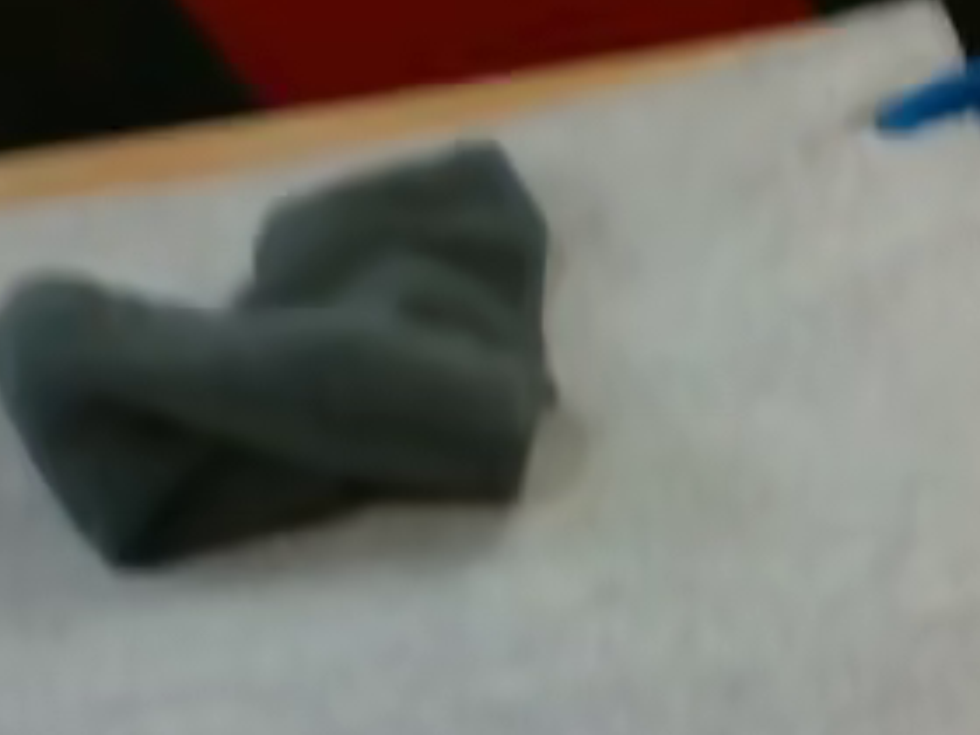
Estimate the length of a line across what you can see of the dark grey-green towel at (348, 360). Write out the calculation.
Real size ≈ 16.7 cm
Edges: (31, 448), (540, 307)
Size in the image = √((540 - 31)² + (448 - 307)²) = 528 px
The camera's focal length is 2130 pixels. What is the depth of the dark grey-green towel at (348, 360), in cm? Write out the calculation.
Depth = focal length × real size / size in the image = 2130 × 16.7 / 528 = 67.4 cm
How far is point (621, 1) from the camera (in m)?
1.002
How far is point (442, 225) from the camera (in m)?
0.697
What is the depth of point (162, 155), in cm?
82.6
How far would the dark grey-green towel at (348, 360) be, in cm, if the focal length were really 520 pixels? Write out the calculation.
Depth = focal length × real size / size in the image = 520 × 16.7 / 528 = 16.4 cm
